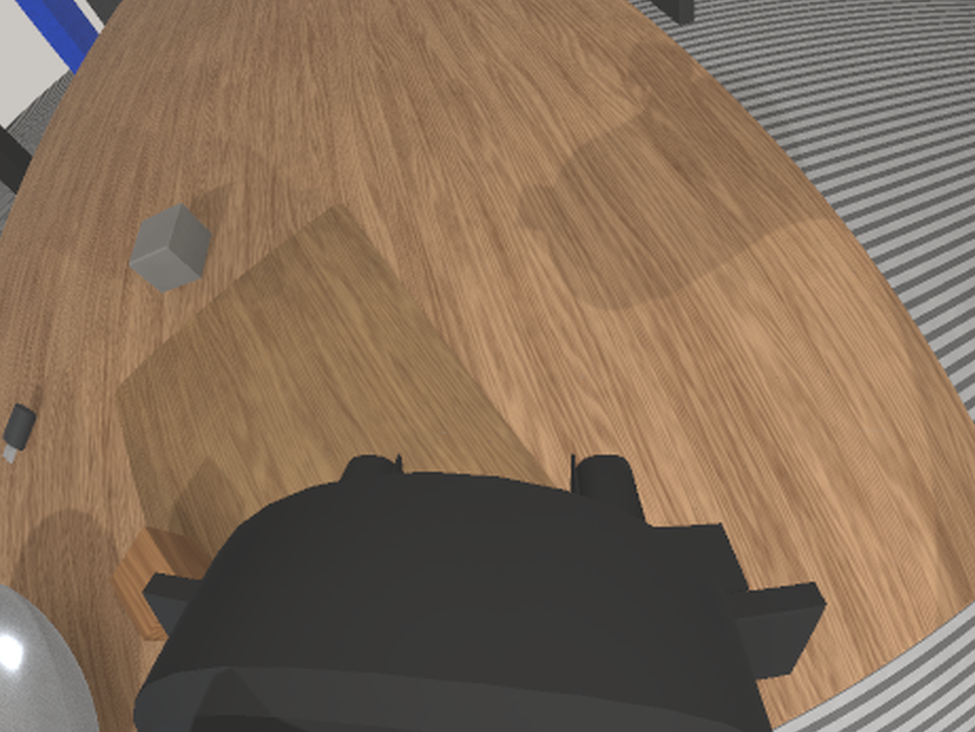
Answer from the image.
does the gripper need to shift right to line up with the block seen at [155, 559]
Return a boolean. false
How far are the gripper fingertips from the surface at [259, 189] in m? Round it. 0.38
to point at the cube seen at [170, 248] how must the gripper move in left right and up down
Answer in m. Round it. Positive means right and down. [-0.25, -0.02]
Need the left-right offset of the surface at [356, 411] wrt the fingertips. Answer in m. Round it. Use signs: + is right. -0.09
